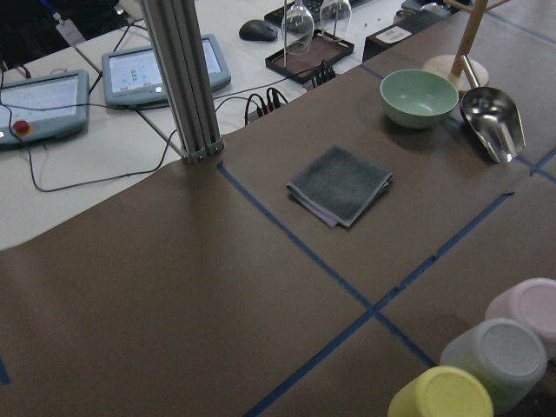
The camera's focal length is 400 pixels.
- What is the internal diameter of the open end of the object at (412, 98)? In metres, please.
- 0.123m
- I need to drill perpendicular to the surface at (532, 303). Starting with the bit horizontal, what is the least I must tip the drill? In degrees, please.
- 81 degrees
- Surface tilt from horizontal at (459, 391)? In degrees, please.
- 9 degrees
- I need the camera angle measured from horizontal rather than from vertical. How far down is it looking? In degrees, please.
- 52 degrees
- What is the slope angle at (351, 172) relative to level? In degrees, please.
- 2 degrees
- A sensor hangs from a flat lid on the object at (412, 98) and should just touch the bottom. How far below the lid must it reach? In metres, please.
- 0.044m
